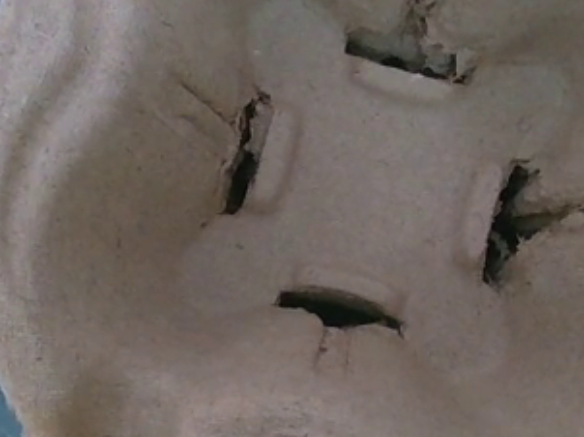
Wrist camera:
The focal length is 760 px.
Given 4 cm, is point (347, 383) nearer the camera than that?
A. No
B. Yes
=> A
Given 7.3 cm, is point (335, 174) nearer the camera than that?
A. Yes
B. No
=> B
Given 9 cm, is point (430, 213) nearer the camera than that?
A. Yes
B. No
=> B
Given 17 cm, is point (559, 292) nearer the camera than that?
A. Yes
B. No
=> A
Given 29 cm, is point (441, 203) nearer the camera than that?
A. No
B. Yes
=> B
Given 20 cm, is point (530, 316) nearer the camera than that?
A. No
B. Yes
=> B
